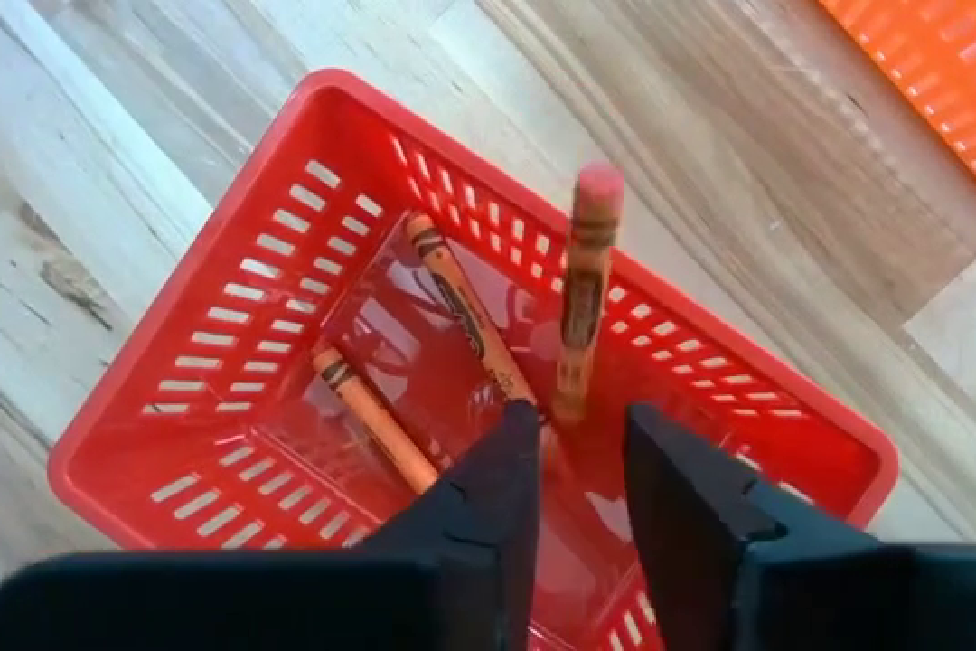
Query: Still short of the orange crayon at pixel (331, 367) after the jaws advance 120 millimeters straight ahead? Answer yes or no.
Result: No.
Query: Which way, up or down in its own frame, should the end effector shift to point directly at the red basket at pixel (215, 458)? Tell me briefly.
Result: Move the gripper down.
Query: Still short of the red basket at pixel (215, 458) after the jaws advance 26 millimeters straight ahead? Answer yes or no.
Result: Yes.
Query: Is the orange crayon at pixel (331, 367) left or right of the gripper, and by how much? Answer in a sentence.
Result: Relative to the jaws, the side-to-side position of the orange crayon at pixel (331, 367) is 7 centimeters to the left.
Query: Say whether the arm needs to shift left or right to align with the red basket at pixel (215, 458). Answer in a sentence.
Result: Relative to the gripper, the red basket at pixel (215, 458) is on the left.
